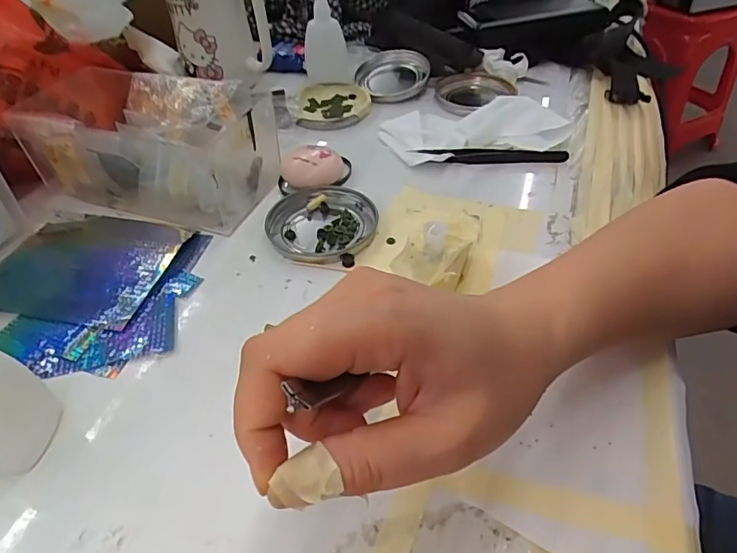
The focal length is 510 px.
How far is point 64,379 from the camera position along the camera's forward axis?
28.3 centimetres

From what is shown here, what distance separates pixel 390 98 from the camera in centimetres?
50.7

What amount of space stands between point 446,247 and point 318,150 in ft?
0.511

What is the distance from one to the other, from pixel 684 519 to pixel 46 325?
1.152ft

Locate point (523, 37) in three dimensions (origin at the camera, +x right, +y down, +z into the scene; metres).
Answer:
(0.164, -0.252, 0.536)

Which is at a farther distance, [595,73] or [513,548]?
[595,73]

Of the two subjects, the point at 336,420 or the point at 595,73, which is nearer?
the point at 336,420

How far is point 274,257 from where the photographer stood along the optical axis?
350 millimetres

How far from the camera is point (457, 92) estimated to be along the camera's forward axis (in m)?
0.524

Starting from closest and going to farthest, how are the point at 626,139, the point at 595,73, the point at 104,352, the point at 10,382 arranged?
the point at 10,382
the point at 104,352
the point at 626,139
the point at 595,73

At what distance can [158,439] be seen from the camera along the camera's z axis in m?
0.255

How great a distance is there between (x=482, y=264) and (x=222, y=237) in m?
0.185

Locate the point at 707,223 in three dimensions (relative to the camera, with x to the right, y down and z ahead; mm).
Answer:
(184, -29, 276)

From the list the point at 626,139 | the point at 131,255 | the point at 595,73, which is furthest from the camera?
the point at 595,73

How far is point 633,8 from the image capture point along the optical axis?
617 mm

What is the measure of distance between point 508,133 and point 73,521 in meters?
0.405

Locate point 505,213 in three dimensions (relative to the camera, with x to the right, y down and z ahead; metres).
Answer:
(0.102, -0.047, 0.377)

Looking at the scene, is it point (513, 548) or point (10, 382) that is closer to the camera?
point (513, 548)

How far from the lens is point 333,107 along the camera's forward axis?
50.3cm

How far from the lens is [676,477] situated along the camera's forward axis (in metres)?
0.232

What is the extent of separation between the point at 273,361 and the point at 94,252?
0.901 ft

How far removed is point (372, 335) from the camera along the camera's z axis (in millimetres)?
154

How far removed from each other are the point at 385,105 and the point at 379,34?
11.7 centimetres
